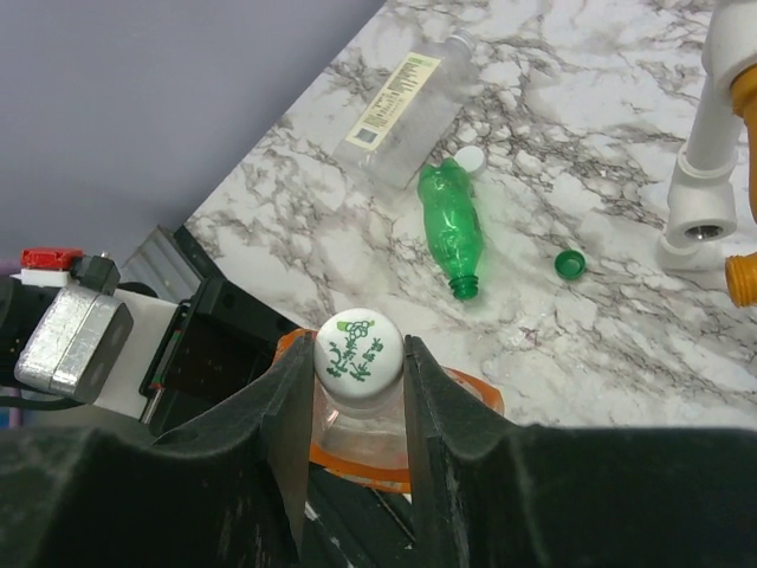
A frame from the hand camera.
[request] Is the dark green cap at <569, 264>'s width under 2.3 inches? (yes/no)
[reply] Yes.
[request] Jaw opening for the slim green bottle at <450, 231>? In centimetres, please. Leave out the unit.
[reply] 5.8
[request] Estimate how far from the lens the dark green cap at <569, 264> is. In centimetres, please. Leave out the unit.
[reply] 47.9
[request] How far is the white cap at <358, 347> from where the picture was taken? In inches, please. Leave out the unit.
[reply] 5.5
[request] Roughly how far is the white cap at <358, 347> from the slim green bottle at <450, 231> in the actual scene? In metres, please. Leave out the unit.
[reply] 0.374
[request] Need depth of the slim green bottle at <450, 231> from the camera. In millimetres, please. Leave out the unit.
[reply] 496
